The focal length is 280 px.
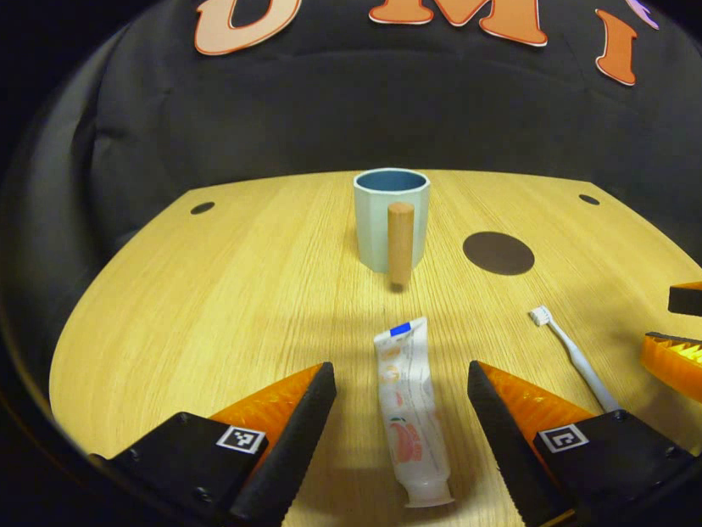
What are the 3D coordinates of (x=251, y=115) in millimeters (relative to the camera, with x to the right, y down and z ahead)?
(-230, -352, 475)

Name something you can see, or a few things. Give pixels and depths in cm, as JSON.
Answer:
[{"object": "pale blue cup", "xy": [390, 219], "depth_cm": 21.3}, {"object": "white toothbrush", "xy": [575, 355], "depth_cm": 16.3}, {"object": "white toothpaste tube", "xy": [409, 406], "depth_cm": 15.9}, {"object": "dark round coaster", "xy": [498, 253], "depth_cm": 29.8}]

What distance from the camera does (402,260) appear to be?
23.6 cm

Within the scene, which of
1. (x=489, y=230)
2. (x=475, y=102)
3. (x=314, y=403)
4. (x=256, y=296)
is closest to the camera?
(x=314, y=403)

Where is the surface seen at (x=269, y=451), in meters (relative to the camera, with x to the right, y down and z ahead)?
(-0.034, 0.075, 0.072)

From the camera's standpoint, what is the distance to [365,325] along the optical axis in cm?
23.8

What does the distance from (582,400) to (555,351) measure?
0.203 feet

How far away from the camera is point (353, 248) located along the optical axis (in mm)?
339

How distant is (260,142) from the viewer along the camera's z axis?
1.728 ft

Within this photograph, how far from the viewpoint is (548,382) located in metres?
0.158

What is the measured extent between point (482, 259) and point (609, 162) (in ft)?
2.134

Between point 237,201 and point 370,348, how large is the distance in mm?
438

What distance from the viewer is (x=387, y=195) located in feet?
0.757

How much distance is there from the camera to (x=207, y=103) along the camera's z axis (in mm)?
440

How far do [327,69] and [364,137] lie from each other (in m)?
0.190

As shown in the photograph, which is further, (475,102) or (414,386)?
(475,102)

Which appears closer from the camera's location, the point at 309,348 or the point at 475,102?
the point at 309,348

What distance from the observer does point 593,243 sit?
29.3 cm
